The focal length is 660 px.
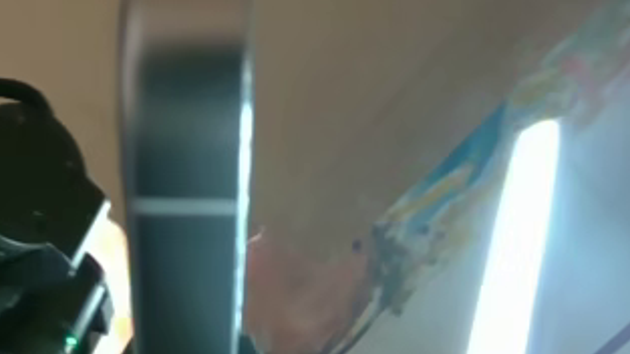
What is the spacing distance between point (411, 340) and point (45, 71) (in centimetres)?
251.7

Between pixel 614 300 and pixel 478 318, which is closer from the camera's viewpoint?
pixel 478 318

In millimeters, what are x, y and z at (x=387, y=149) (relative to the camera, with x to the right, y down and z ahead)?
(109, -45, 1067)

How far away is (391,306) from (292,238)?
6.922 feet

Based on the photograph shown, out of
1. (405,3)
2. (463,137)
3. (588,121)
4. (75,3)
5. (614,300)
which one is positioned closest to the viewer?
(75,3)

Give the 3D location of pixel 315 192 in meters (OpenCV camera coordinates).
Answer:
(-0.004, 0.023, 1.073)

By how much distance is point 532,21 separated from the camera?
3.377 feet

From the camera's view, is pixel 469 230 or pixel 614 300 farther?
pixel 469 230

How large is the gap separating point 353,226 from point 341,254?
5.5cm

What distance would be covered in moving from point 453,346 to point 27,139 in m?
2.968

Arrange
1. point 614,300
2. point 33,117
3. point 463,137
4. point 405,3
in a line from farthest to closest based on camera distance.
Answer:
point 614,300 > point 463,137 > point 405,3 > point 33,117

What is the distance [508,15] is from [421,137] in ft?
0.722

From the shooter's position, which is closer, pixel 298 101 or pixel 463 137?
pixel 298 101

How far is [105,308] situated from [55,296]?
38mm

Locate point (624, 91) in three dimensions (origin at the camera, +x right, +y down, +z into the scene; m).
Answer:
(1.250, -0.361, 2.933)

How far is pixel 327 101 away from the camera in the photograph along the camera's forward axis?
1.015 meters

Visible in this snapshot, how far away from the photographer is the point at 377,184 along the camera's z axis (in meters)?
1.086

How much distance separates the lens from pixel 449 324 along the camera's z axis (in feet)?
10.045

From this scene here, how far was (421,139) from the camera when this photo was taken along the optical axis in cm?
107.1

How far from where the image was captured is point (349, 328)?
311.4cm

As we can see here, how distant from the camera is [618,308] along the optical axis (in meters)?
2.673

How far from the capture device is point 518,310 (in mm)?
2264

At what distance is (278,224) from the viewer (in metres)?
1.083
